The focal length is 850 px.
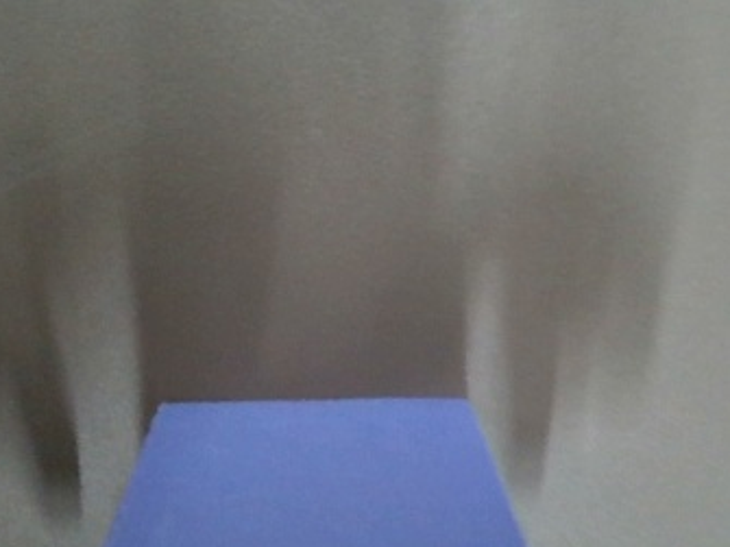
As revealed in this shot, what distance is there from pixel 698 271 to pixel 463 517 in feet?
0.239

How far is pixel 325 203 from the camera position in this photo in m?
0.152

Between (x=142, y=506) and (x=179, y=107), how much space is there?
0.067m

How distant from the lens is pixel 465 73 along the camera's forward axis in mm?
147

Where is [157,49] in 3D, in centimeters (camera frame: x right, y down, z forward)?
(-3.5, -3.8, 14.2)

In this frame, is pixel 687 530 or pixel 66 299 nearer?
pixel 66 299

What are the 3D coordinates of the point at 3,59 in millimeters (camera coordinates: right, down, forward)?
(-60, -36, 141)

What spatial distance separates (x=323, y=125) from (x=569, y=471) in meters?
0.085

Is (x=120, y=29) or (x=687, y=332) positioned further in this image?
(x=687, y=332)

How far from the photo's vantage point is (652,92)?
0.150 metres

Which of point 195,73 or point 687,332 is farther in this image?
point 687,332

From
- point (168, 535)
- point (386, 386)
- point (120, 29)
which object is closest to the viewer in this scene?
point (168, 535)

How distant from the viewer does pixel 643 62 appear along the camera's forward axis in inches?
5.85

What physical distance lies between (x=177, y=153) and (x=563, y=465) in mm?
97

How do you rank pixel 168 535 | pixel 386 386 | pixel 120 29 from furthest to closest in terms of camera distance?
pixel 386 386
pixel 120 29
pixel 168 535

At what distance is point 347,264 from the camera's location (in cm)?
15.5

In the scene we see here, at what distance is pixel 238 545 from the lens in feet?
0.368

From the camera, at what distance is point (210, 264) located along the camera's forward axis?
6.03 inches

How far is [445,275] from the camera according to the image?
0.515ft

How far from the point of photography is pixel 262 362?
159 millimetres

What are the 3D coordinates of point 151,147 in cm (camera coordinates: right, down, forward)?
(-3.7, -2.2, 14.7)

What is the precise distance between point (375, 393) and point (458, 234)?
35mm
